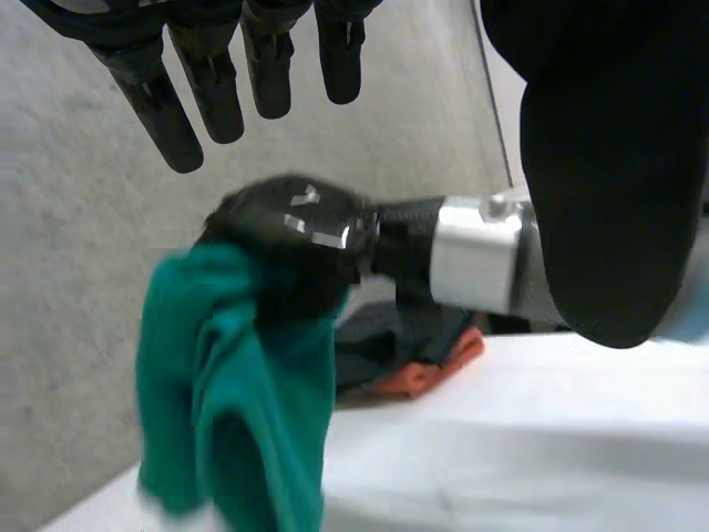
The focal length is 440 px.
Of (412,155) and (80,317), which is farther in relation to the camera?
(412,155)

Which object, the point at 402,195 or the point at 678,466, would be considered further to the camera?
the point at 402,195

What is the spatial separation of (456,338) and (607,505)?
315mm

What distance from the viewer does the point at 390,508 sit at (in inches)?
16.70

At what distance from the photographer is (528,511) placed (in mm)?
375

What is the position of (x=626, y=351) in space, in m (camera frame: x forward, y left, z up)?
(0.590, -0.370, -0.112)

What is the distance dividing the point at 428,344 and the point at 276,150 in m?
0.630

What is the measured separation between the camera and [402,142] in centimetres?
155.2

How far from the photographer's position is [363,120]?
53.44 inches

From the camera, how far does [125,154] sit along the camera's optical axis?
2.394ft

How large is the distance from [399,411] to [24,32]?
30.33 inches

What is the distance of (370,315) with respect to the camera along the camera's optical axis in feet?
2.547

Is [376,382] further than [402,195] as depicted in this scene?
No

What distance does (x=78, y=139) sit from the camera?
67.1 centimetres

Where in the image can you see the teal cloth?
[233,387]

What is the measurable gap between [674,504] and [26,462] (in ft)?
2.372

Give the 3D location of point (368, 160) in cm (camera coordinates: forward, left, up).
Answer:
(134.8, -3.9, 34.0)

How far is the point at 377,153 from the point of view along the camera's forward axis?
4.579ft
